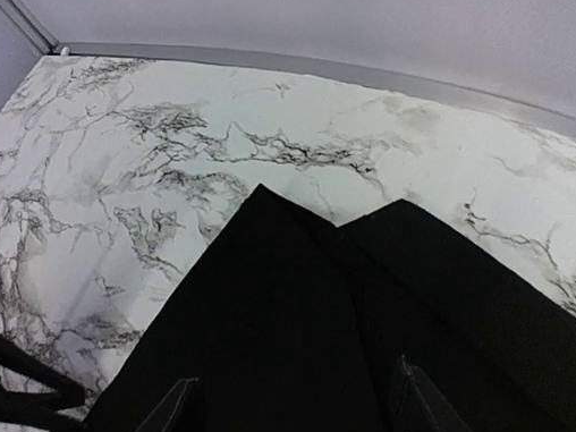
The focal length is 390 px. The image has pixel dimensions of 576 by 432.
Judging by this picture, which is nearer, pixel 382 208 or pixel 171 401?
pixel 171 401

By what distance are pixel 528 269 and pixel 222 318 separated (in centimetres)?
17.5

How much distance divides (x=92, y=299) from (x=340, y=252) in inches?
7.34

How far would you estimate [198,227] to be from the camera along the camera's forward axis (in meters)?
0.261

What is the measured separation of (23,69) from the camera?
54.5 cm

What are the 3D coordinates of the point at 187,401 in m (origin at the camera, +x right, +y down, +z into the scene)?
(-0.023, 0.044, 0.083)

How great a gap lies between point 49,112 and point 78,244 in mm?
231

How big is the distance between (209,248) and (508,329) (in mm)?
180

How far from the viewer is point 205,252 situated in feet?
0.814

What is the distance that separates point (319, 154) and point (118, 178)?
173 millimetres

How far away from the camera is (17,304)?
0.941 ft

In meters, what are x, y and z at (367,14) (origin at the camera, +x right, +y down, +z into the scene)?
(0.056, -0.138, 0.241)

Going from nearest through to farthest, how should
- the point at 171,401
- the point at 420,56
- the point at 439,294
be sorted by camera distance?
the point at 171,401 < the point at 439,294 < the point at 420,56

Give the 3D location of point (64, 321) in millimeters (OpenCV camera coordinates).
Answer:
(-173, 83, 262)

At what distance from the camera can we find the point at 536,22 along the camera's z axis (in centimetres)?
17.5

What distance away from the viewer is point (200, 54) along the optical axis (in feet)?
1.182

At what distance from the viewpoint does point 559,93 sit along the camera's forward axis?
20.8 centimetres

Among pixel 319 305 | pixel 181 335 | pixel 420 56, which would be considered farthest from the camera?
pixel 420 56

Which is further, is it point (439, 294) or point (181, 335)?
point (181, 335)

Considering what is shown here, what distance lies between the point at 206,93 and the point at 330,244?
186 mm

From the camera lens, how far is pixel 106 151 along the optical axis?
33.3cm

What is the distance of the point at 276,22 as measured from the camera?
0.293m

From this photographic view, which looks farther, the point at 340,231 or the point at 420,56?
the point at 420,56
